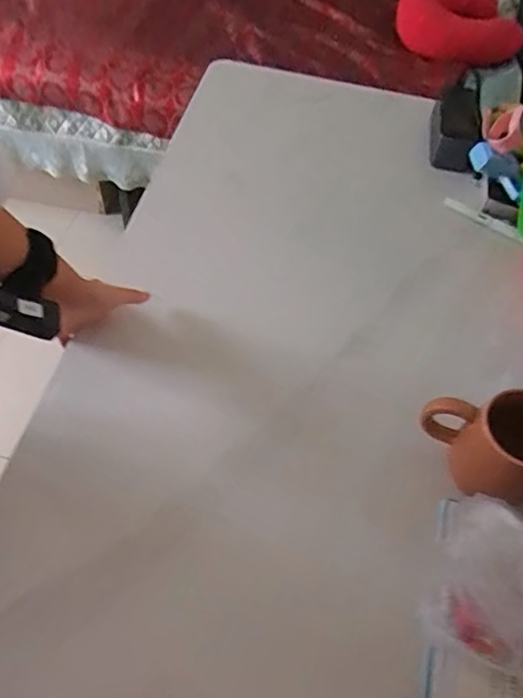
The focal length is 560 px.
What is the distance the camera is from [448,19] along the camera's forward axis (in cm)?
153.0

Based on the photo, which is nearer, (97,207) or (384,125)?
(384,125)

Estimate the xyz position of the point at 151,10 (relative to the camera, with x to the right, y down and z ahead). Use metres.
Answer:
(-0.286, -0.848, 1.591)

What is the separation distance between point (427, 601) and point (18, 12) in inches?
68.56

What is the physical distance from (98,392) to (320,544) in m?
0.283

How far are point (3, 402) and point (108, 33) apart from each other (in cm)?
119.0

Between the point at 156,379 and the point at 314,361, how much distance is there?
0.172 meters

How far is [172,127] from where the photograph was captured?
1432 mm

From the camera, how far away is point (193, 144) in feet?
3.944

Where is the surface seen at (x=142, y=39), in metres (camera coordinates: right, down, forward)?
(-0.299, -0.752, 1.529)

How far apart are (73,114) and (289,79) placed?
0.712 metres

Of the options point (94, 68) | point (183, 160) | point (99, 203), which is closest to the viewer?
point (183, 160)

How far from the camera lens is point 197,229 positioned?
1.356 meters

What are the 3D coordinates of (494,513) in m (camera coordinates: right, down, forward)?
(0.195, 0.140, 0.451)

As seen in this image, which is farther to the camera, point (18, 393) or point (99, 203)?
point (99, 203)

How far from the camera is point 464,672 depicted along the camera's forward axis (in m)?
0.413

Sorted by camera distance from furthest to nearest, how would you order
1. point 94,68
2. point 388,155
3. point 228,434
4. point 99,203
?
point 99,203
point 94,68
point 388,155
point 228,434

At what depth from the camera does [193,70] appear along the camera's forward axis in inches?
55.81

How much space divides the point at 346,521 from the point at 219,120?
2.843ft

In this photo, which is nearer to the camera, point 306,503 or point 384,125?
point 306,503

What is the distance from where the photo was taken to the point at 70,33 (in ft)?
5.070

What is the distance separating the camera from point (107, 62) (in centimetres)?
148.1

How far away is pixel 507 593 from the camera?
16.65 inches
